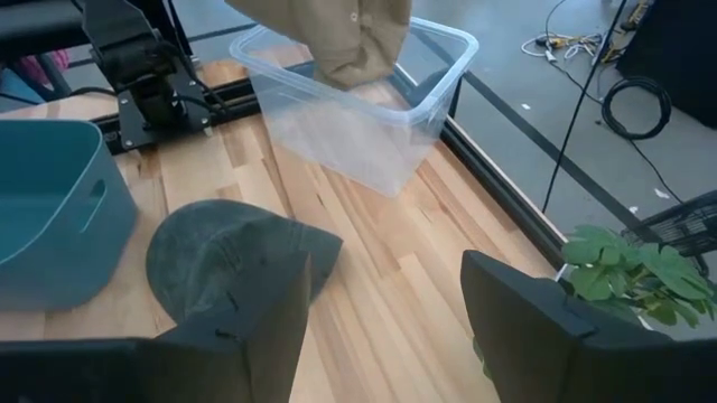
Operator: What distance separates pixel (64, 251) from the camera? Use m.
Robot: 0.3m.
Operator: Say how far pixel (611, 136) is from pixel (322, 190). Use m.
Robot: 1.9m.
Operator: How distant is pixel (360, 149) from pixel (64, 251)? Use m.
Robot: 0.3m.
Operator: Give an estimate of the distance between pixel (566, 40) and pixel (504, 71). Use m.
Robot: 0.6m.
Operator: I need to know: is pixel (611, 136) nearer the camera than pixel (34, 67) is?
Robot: No.
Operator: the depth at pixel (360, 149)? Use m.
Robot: 0.4m.
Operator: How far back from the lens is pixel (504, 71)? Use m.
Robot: 2.1m.
